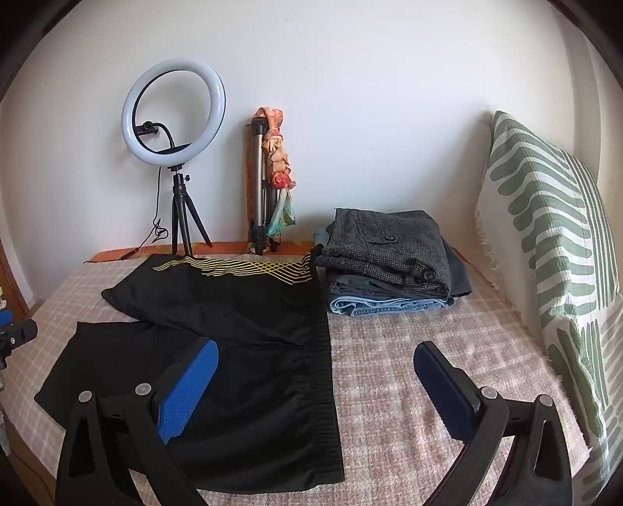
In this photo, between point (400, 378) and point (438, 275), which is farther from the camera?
point (438, 275)

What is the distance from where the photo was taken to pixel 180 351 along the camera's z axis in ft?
0.913

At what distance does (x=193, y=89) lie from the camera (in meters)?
0.384

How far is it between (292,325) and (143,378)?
0.227 metres

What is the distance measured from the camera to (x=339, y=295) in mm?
353

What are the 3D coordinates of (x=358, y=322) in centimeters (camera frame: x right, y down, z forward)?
(6.7, 8.0, 35.7)

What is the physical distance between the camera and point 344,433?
0.209m

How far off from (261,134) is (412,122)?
1.111 feet

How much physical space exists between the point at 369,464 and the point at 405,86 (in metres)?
0.663

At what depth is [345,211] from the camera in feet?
1.626

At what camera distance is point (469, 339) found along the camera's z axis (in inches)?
12.35

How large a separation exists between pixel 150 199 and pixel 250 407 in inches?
23.54

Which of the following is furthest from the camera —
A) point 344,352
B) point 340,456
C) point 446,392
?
point 344,352

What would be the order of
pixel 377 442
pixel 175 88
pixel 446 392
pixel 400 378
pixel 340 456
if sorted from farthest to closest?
pixel 175 88 > pixel 400 378 > pixel 377 442 > pixel 340 456 > pixel 446 392

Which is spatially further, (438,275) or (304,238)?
(304,238)

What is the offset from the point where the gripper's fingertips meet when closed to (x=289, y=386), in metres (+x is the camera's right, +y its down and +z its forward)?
(-0.029, 0.094, 0.116)

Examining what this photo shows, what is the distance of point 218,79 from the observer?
0.337 meters

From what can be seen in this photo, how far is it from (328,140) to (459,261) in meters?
0.369

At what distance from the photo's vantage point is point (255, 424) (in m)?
0.204

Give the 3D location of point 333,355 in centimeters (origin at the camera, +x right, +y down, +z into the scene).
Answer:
(2.5, 11.4, 30.2)

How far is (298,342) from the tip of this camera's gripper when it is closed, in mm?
187

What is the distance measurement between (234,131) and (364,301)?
0.453 meters

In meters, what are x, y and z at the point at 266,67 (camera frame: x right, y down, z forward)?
(-0.105, -0.442, 0.376)

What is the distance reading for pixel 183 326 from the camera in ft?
1.006

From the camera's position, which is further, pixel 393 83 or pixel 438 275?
pixel 393 83

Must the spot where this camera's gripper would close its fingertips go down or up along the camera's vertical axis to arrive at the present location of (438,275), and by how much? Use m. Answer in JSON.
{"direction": "up", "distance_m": 0.029}

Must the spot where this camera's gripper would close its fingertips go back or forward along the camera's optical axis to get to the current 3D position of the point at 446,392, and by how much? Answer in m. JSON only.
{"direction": "back", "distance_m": 0.059}
